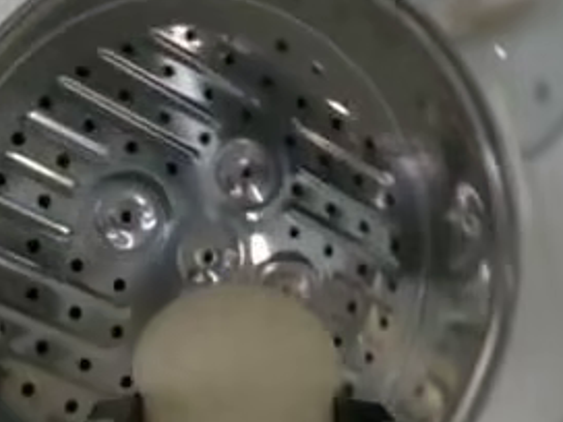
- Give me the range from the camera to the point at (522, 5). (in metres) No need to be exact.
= 0.57
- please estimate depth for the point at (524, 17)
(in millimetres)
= 593
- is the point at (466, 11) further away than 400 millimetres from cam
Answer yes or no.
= yes
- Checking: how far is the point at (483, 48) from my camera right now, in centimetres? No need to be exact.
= 60
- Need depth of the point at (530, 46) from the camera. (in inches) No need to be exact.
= 25
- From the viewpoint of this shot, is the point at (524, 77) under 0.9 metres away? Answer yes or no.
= yes
